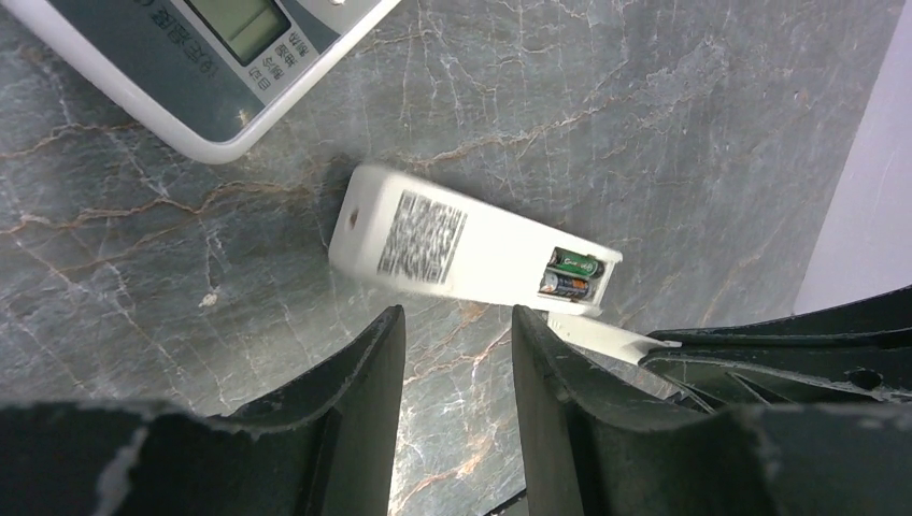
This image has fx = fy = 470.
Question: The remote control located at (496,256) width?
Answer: about 3 centimeters

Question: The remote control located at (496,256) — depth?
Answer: about 17 centimeters

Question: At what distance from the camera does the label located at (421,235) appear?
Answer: about 15 centimeters

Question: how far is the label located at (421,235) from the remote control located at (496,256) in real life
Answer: about 4 centimeters

